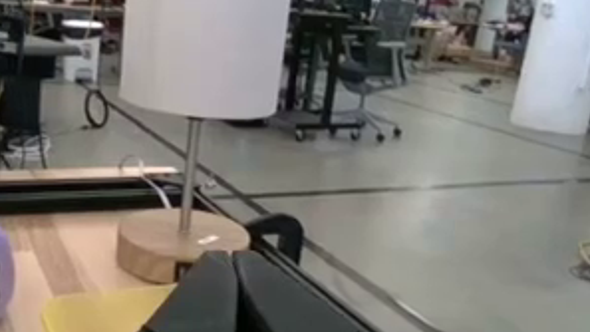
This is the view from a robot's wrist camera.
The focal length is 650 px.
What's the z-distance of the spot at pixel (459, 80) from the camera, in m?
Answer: 6.85
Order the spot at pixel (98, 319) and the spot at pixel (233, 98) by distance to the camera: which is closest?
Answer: spot at pixel (98, 319)
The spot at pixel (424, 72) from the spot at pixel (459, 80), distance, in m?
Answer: 0.35
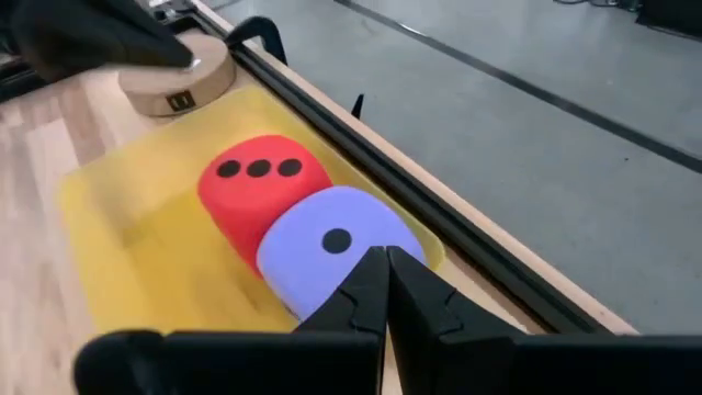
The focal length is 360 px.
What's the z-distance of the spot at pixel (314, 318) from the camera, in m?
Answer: 0.06
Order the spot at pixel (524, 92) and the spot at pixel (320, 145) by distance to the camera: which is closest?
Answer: spot at pixel (320, 145)
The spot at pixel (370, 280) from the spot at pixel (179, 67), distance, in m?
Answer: 0.20
